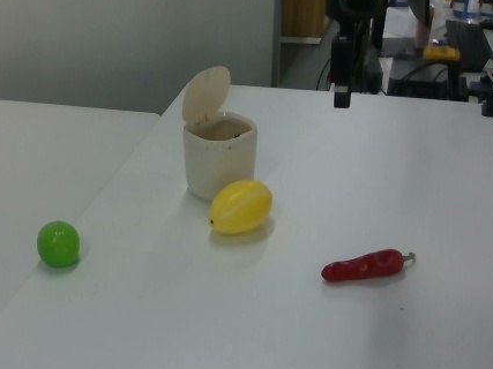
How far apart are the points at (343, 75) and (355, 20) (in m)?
0.070
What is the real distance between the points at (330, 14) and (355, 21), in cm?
3.5
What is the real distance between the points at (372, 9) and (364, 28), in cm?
5.0
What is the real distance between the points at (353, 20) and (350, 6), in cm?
1.9
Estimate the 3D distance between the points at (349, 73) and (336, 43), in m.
0.043
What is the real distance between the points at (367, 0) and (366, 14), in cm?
1.8
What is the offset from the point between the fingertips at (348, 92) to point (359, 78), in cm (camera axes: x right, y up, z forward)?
2.4, 2.7, 2.6
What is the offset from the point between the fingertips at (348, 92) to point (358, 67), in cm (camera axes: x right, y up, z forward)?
2.0, 4.1, 1.6
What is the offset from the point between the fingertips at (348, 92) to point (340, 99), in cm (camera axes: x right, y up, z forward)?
-2.4, -2.1, -4.6
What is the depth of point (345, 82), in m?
0.932
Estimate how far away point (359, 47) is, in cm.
94.2
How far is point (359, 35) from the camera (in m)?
0.943
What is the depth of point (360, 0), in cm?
90.1
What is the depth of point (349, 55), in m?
0.913
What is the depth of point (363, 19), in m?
0.915
